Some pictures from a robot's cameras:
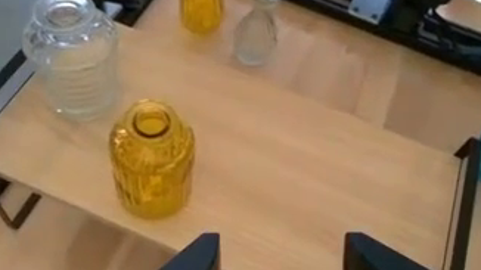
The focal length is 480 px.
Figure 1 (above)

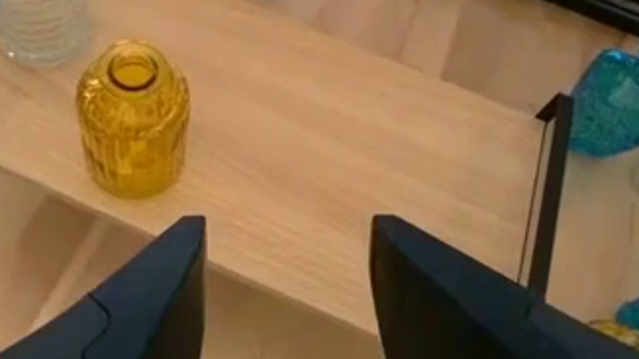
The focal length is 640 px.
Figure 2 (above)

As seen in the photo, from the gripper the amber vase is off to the left.
